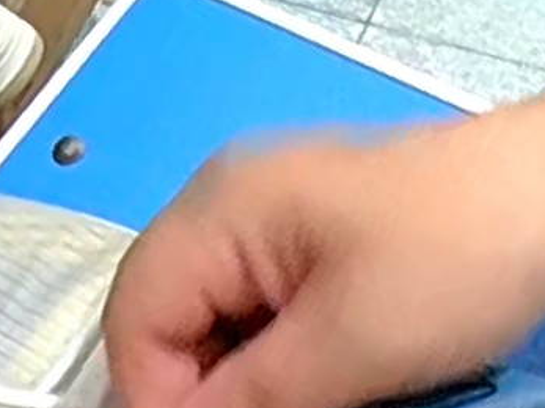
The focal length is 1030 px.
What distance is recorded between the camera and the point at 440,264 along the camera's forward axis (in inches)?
7.88

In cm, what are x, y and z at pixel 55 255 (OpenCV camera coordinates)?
(-5.7, 1.4, 28.3)

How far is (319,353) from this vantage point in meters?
0.20

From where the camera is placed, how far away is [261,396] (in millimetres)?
209

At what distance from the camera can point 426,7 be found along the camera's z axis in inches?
35.67

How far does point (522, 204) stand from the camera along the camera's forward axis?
7.84 inches

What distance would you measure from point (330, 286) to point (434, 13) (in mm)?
734

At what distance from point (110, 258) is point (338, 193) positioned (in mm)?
98

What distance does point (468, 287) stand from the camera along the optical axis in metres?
0.20

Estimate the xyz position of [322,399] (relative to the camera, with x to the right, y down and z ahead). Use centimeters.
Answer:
(1.0, 3.8, 20.3)

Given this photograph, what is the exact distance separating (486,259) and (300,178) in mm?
40

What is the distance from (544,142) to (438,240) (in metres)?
0.03

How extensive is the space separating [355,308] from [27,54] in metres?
0.63

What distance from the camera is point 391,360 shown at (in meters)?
0.20

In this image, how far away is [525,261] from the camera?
20.0 cm

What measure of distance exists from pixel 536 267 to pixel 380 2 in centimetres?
74.4

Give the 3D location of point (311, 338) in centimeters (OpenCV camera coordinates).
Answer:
(0.8, 2.6, 20.3)

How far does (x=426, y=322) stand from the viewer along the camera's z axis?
0.20m
